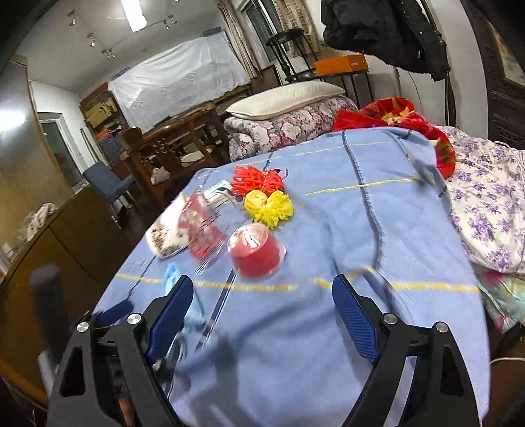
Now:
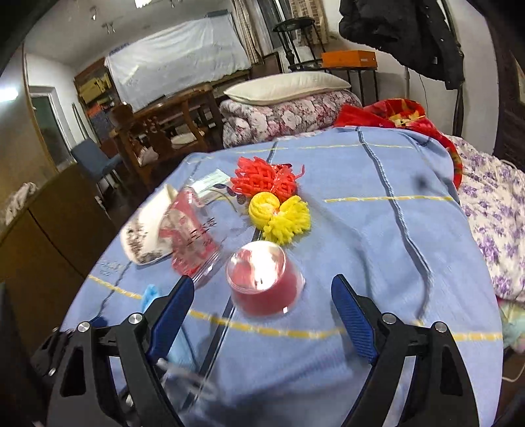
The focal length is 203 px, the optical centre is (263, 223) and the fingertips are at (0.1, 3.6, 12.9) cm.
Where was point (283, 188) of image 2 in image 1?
[272, 187]
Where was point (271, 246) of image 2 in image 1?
[259, 225]
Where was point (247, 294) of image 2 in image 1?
[241, 257]
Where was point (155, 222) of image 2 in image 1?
[174, 221]
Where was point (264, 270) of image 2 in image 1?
[252, 240]
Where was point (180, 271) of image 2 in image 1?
[195, 253]
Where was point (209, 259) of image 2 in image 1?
[217, 245]
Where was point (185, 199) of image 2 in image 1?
[196, 200]
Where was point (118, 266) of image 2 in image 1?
[143, 262]
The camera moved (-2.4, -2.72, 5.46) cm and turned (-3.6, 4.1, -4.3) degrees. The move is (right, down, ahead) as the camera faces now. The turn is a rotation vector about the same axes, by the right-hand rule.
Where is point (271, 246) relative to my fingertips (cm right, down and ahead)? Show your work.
Match in image 1: (259, 225)
Lens distortion: small
Without the rotation = (259, 225) rotated by (3.6, -4.1, 4.3) degrees = (245, 211)
Parallax in y = 211 − 246 = -35 px
Pixels from centre = 211 − 223 = -12 px
Depth = (focal length × move down − pixels from centre × move ahead) ÷ parallax = (203 × (-2.72) − (-12) × 5.46) ÷ (-35) = (-552.16 − (-65.52)) ÷ (-35) = -486.64 ÷ (-35) = 13.9 cm
Right of the camera = (x − centre x) × depth ÷ focal length = (271 − 263) × 13.9 ÷ 203 = 0.5 cm
Down from the camera = (y − centre y) × depth ÷ focal length = (246 − 223) × 13.9 ÷ 203 = 1.6 cm
From the fingertips = (right, down, depth) − fingertips = (0.5, 1.6, 13.9) − (0.1, 3.6, 12.9) = (0.4, -2.0, 1.0) cm
Between the fingers? maybe
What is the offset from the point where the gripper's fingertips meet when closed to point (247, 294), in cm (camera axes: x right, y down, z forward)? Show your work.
Match in image 1: (241, 257)
Lens distortion: small
Without the rotation = (241, 257) rotated by (3.6, -4.1, 4.3) degrees = (224, 242)
Parallax in y = 242 − 294 = -52 px
Pixels from centre = 242 − 223 = 19 px
Depth = (focal length × move down − pixels from centre × move ahead) ÷ parallax = (203 × (-2.72) − 19 × 5.46) ÷ (-52) = (-552.16 − 103.74) ÷ (-52) = -655.9 ÷ (-52) = 12.6 cm
Right of the camera ≈ -1.0 cm
Down from the camera ≈ 4.6 cm
From the fingertips = (right, down, depth) − fingertips = (-1.0, 4.6, 12.6) − (0.1, 3.6, 12.9) = (-1.1, 1.0, -0.3) cm
Between the fingers? yes
